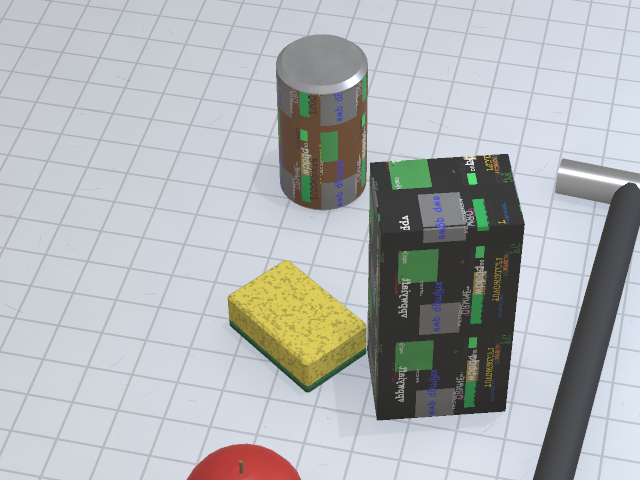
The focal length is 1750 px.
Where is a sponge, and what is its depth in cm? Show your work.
Pixel: (297, 325)
Edges: (249, 282), (345, 366)
Size in pixels = sqrt((345 - 249)^2 + (366 - 282)^2) = 128 px
Actual size: about 9.0 cm
Depth = focal length * actual size / size in pixels = 1750 * 9.0 / 128 = 123.0 cm
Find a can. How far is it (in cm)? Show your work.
Pixel: (322, 121)
Edges: (322, 34), (322, 209)
Size in pixels = 209 - 34 = 175 px
Actual size: about 13.2 cm
Depth = focal length * actual size / size in pixels = 1750 * 13.2 / 175 = 132.0 cm
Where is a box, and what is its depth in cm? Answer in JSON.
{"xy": [442, 284], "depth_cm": 108.3}
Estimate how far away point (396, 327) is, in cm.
110.7
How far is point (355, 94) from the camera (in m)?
1.243
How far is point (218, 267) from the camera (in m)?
1.275
